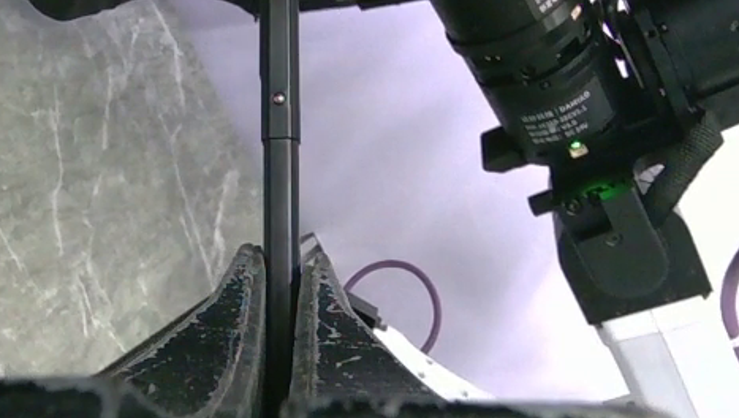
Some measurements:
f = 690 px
Range to the spot at pixel (x=130, y=295)? (in cm)
47.2 cm
Is the spot at pixel (x=98, y=35) more remote from the camera than the spot at pixel (x=624, y=222)? Write 1 for yes and 0 for no.
1
Tell me the distance from the viewpoint to the spot at pixel (x=246, y=15). (in cm)
68.7 cm
